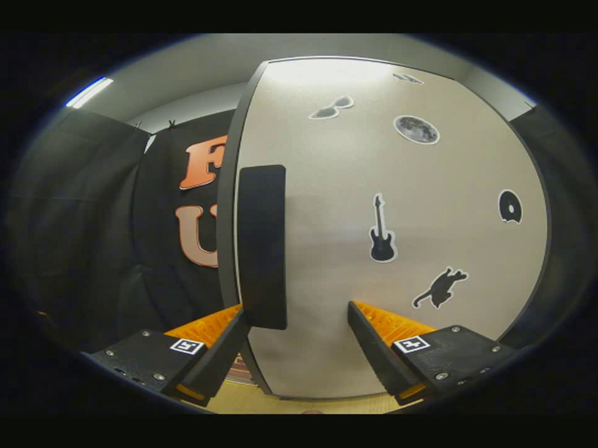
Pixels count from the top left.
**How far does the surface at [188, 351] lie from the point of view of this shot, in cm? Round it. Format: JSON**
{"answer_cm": 6}

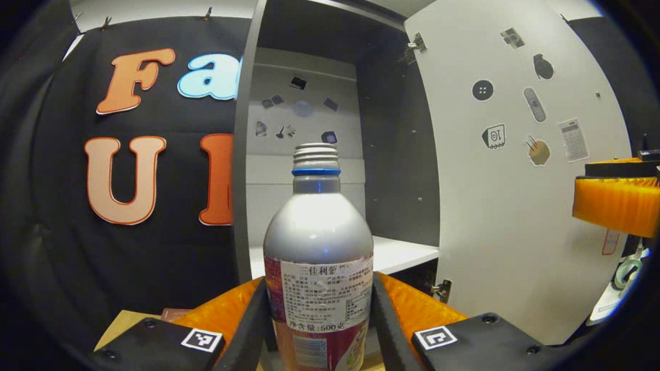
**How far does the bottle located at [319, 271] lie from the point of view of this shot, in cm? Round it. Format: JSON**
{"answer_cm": 10}

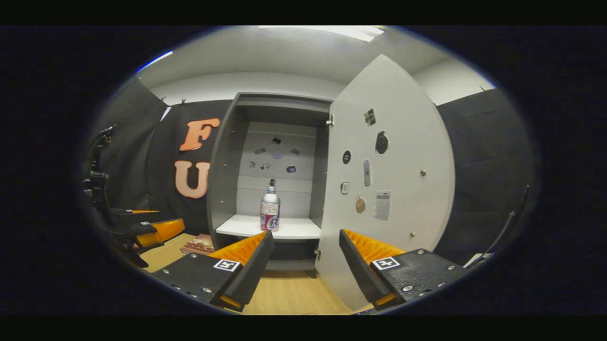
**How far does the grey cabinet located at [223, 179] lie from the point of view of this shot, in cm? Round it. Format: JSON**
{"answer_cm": 51}

